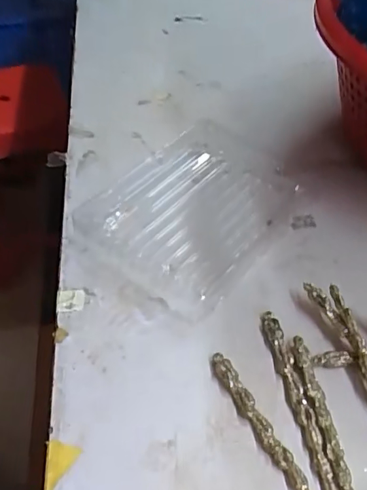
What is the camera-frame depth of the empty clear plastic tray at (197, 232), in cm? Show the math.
Opposite edges: (248, 147), (126, 279)
Physical size parallel to the image plane ≈ 16.3 cm
Size in the image = √((248 − 126)² + (279 − 147)²) = 180 px
Focal length ≈ 480 px
Distance = focal length × physical size ÷ size in the image = 480 × 16.3 ÷ 180 = 43.5 cm
